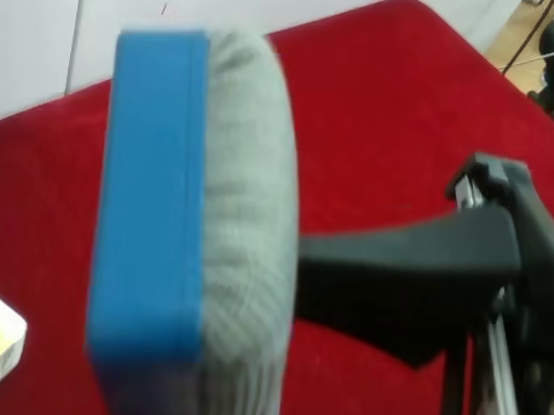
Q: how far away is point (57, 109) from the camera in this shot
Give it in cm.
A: 52.2 centimetres
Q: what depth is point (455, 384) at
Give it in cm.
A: 21.1 centimetres
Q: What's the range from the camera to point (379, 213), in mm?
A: 565 millimetres
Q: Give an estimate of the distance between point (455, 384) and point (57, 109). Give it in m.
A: 0.392 metres
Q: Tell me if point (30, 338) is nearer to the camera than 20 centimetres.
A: no
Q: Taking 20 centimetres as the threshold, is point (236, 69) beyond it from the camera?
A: no
